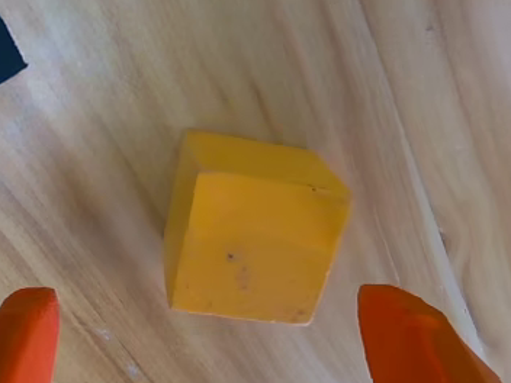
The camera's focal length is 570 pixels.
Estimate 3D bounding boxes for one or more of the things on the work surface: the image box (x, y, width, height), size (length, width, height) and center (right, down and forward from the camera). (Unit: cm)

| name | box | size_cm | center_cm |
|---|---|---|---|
| yellow cube | [164, 131, 187, 193] | [4.1, 4.0, 3.9] | [-0.4, 0.8, 16.3] |

